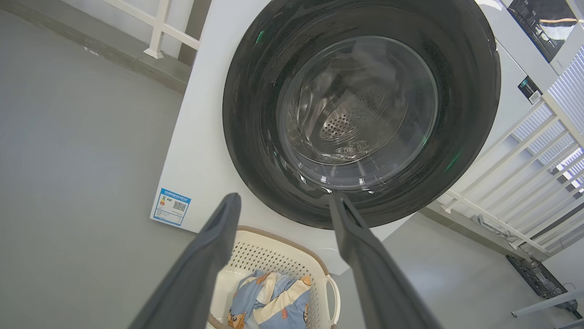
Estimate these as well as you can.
- is point (212, 113) behind point (492, 186) depth-wise
1. Yes
2. No
- 2. No
- For this image, is the camera closer to point (80, 139) or not, when compared with point (510, 61)?
1. Yes
2. No
- 2. No
- From this vantage point, how far off is point (109, 262)?
1. 44.6 centimeters
2. 25.8 centimeters
- 1. 44.6 centimeters
- Depth estimate for point (86, 37), please.
1. 51.9 centimeters
2. 90.9 centimeters
3. 159.2 centimeters
- 2. 90.9 centimeters
- What depth would a depth sensor at the camera report for point (300, 165)?
1. 48.6 centimeters
2. 71.1 centimeters
- 1. 48.6 centimeters
